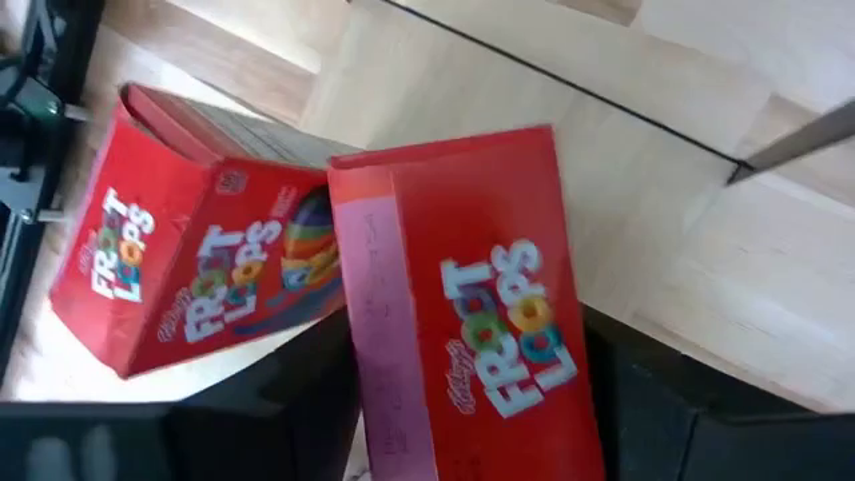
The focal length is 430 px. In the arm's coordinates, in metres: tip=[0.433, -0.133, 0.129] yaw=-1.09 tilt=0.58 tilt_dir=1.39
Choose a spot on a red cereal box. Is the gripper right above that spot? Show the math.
Red cereal box: pixel (449, 213)
Where the gripper would land: (470, 319)
Offset right in the picture ≈ 0.011 m (measured parallel to the ground, though from here the point appears left of the landing spot)
Offset up in the picture ≈ 0.025 m
Picture right, in the arm's axes = (cos(yaw), sin(yaw)) = (cos(-1.09), sin(-1.09)) = (0.462, -0.887)
Picture up, in the arm's axes = (-sin(yaw), cos(yaw)) = (0.887, 0.462)
Move = offset right · picture right + offset up · picture up = 0.011 · (0.462, -0.887) + 0.025 · (0.887, 0.462) = (0.027, 0.002) m
Target = tip + move = (0.433, -0.133) + (0.027, 0.002) = (0.460, -0.131) m
Length of the move = √(0.027² + 0.002²) = 0.027 m
Lined up (within 0.02 m)? 0.027 ≥ 0.02, so no
